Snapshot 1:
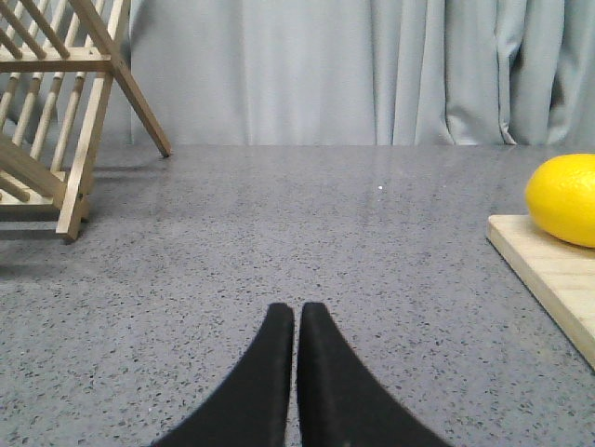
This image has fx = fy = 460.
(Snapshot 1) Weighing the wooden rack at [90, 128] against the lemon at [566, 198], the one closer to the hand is the lemon.
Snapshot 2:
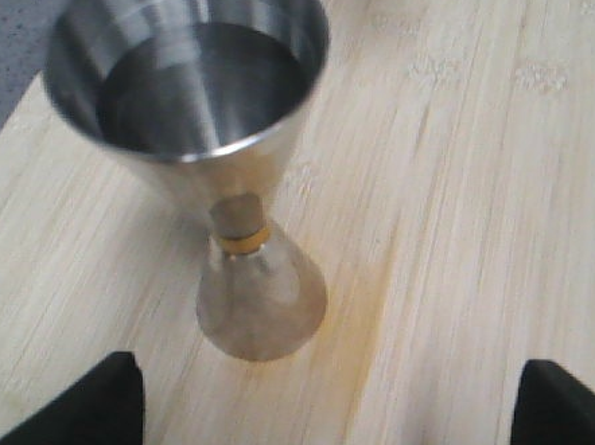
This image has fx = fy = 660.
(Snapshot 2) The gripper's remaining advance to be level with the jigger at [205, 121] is 3 centimeters.
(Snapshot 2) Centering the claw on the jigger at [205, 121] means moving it 2 centimeters left and 4 centimeters up.
